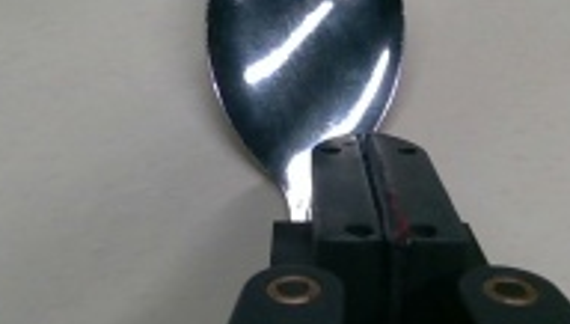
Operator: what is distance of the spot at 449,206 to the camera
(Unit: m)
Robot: About 0.080 metres
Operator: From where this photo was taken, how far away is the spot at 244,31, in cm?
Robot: About 9.8 centimetres
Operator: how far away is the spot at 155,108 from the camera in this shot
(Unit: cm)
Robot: About 12.0 centimetres
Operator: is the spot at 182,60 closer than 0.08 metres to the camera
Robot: No
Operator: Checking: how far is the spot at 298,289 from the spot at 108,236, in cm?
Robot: About 5.1 centimetres
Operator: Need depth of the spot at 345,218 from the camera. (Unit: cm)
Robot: About 7.8 centimetres
